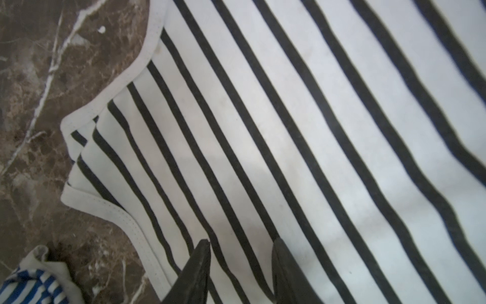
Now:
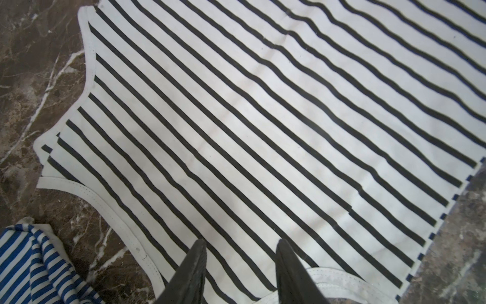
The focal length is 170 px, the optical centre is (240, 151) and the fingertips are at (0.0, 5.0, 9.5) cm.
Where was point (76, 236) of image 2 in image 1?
[95, 287]
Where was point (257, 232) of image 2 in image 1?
out of view
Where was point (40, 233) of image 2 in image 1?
[52, 282]
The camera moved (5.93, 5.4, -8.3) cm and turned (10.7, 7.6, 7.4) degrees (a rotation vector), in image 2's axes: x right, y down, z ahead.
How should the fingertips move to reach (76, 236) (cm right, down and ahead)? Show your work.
Same point in image 1: (95, 287)
Lens distortion: small
Corrected for the turn = (95, 287) rotated by (-10.7, -7.6, -7.4) degrees = (38, 407)
Shift in y = 407 - 236 = 171 px
Pixels from centre = 407 - 151 = 256 px
Depth = (focal length * move down - pixels from centre * move ahead) / shift = (170 * 5.4 - 256 * (-8.3)) / 171 = (918 - (-2124.8)) / 171 = 3042.8 / 171 = 17.8 cm
Right of the camera: about -17.3 cm
Down from the camera: about 8.4 cm
Offset = (right, down, depth) - fingertips = (-17.3, 8.4, 17.8) - (0.0, 5.0, 9.5) = (-17.3, 3.4, 8.3) cm
Between the fingers? no
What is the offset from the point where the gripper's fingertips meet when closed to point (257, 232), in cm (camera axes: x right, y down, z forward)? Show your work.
Same point in image 1: out of view, so can't triangulate
Depth: about 15.9 cm
Right of the camera: about 1.6 cm
Down from the camera: about 7.0 cm
Offset = (right, down, depth) - fingertips = (1.6, 7.0, 15.9) - (0.0, 5.0, 9.5) = (1.6, 2.0, 6.4) cm
Between the fingers? no
